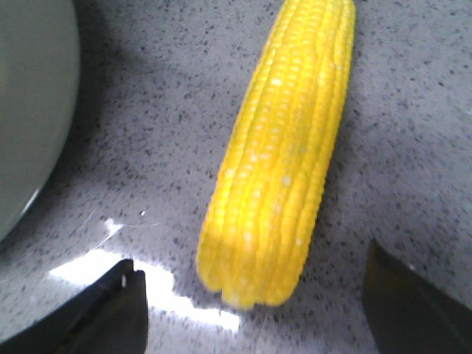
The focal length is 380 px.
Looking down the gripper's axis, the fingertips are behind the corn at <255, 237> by 4.5 centimeters.
